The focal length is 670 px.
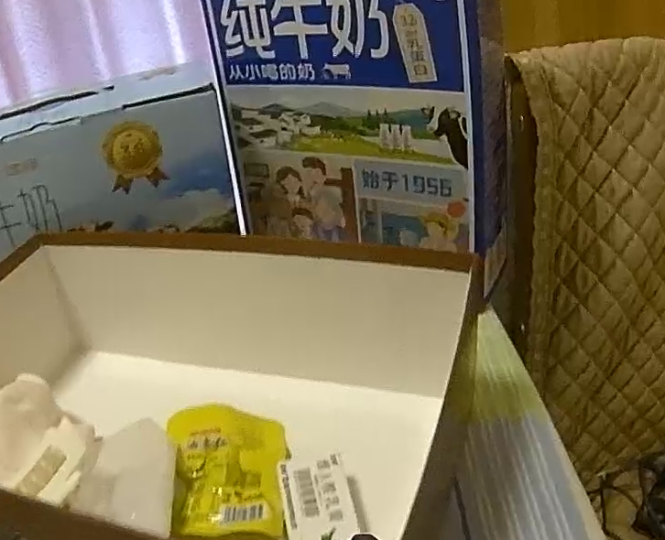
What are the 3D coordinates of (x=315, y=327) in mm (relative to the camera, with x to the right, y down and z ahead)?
(-12, 39, 474)

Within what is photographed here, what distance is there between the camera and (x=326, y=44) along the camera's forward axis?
0.505 m

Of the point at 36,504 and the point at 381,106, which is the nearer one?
the point at 36,504

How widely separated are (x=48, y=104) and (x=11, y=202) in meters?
0.094

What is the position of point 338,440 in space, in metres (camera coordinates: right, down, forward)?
(0.005, 0.112, 0.446)

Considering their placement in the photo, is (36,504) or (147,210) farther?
(147,210)

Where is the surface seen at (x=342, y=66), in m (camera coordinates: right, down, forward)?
(0.012, -0.155, 0.510)

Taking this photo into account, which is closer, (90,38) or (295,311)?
(295,311)

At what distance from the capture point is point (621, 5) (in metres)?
0.605

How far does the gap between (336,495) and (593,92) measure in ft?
1.449

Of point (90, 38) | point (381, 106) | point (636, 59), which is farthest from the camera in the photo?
point (90, 38)

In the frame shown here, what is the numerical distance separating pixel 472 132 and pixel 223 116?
195 millimetres

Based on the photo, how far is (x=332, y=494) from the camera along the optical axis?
0.370 metres

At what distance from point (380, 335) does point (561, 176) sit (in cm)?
27.6

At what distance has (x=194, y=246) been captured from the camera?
0.471m

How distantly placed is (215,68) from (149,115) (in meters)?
0.089

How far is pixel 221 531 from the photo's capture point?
365 millimetres

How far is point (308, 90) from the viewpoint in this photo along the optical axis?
53.2 cm

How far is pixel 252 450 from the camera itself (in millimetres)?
422

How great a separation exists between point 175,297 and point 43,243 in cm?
11.9

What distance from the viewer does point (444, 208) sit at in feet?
1.745

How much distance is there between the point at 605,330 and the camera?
67.0 centimetres

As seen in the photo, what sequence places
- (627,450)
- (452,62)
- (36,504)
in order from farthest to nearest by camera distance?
1. (627,450)
2. (452,62)
3. (36,504)
